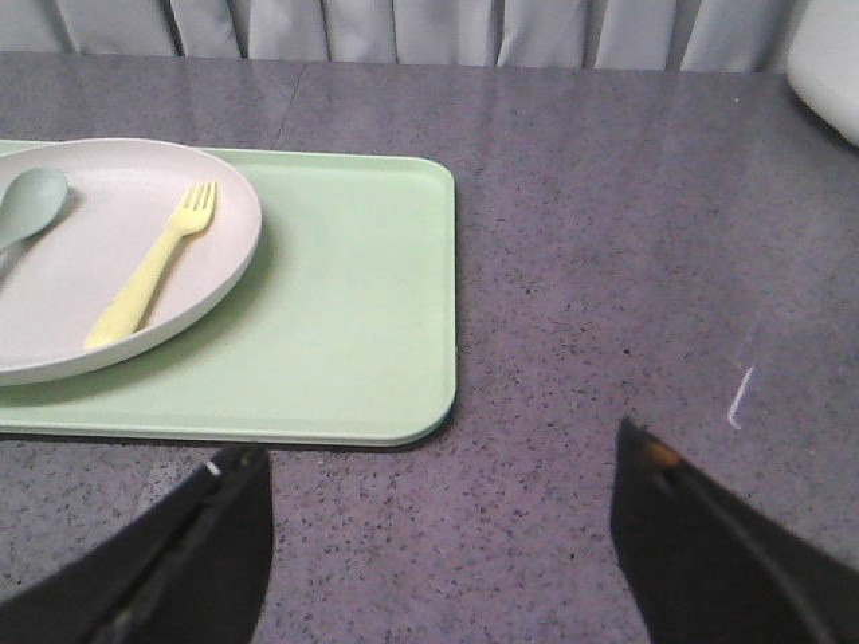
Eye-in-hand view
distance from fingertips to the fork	0.292 m
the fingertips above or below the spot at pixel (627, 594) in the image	above
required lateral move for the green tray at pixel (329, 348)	left
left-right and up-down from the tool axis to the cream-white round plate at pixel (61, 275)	0.219 m left; 0.050 m down
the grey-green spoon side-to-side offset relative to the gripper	0.262 m left
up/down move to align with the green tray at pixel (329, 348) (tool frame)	0.074 m down
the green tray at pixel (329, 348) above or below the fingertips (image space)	above
